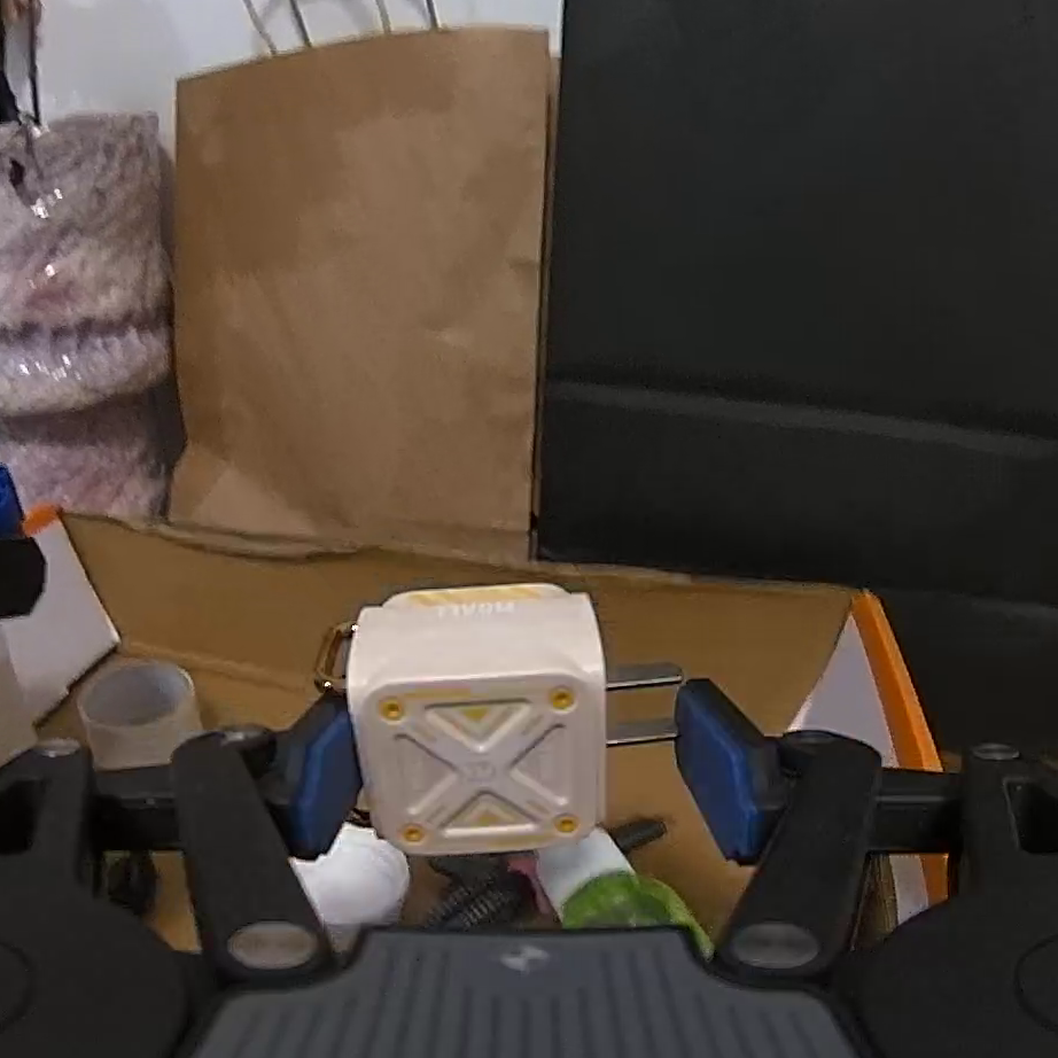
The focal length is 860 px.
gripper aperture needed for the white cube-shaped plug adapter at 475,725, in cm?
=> 3.8 centimetres.
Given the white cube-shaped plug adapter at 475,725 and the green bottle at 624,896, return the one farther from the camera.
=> The green bottle.
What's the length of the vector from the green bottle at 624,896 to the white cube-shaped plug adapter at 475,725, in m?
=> 0.089 metres.
